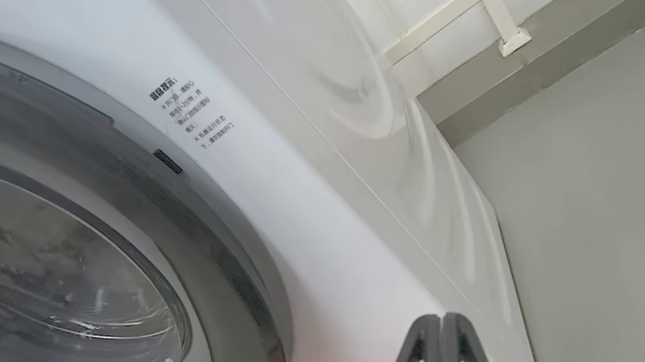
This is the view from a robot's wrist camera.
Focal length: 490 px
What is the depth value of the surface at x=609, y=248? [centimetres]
59.4 centimetres.
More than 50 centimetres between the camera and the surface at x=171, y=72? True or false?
False.
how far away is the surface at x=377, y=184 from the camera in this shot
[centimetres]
43.3 centimetres.
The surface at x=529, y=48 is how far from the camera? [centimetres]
107.6 centimetres.
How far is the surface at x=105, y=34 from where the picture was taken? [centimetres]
33.1 centimetres.
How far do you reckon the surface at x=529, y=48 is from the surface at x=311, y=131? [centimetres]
87.7 centimetres.
